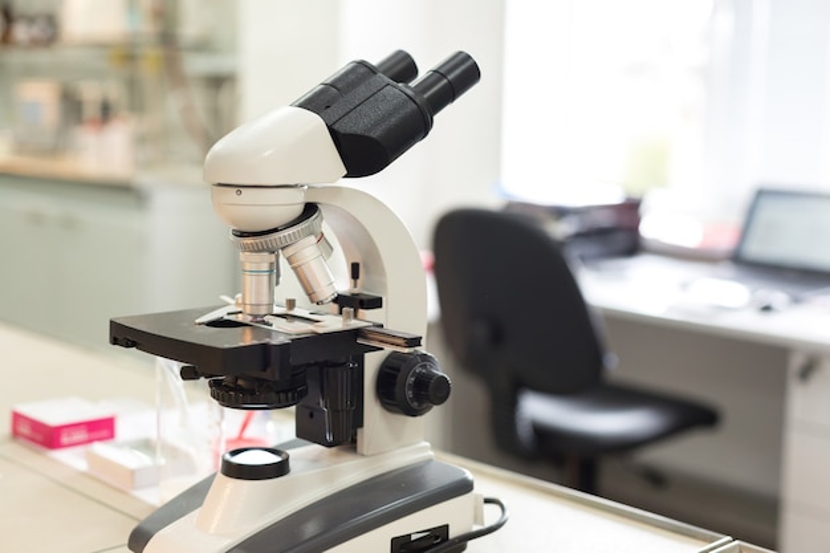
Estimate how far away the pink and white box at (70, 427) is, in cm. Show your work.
Endpoints: (11, 429), (115, 417)
Physical size ≈ 13.2 cm
Apparent size = √((115 − 11)² + (429 − 417)²) = 105 px
Focal length ≈ 1170 px
Distance from the camera = focal length × physical size ÷ apparent size = 1170 × 13.2 ÷ 105 = 147.1 cm
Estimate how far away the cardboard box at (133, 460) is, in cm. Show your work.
Endpoints: (88, 469), (191, 459)
Physical size ≈ 12.0 cm
Apparent size = √((191 − 88)² + (469 − 459)²) = 103 px
Distance from the camera = focal length × physical size ÷ apparent size = 1170 × 12.0 ÷ 103 = 136.3 cm
